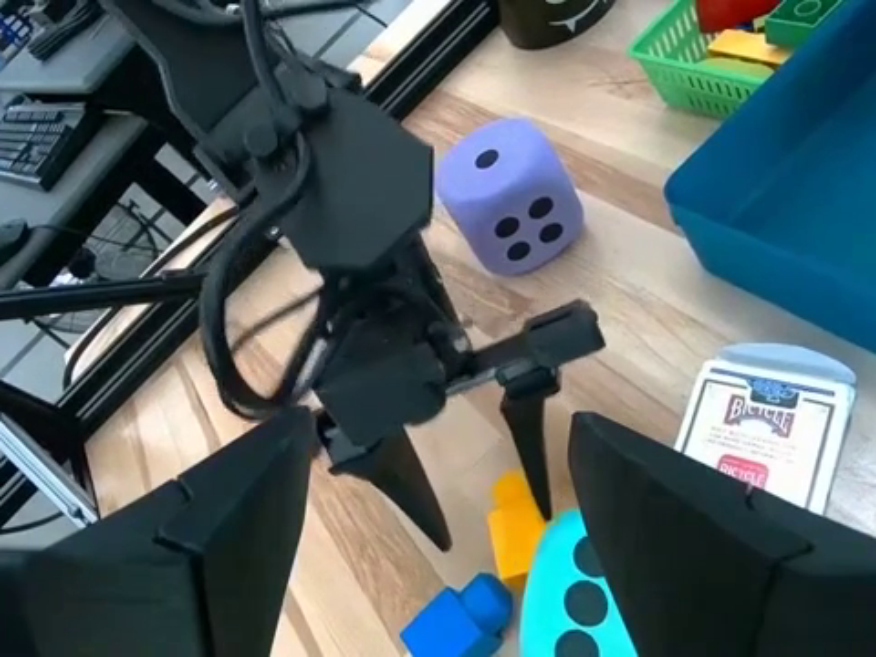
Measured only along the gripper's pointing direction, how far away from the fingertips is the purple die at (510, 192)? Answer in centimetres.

29 centimetres

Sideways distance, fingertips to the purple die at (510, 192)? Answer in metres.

Right: 0.07 metres

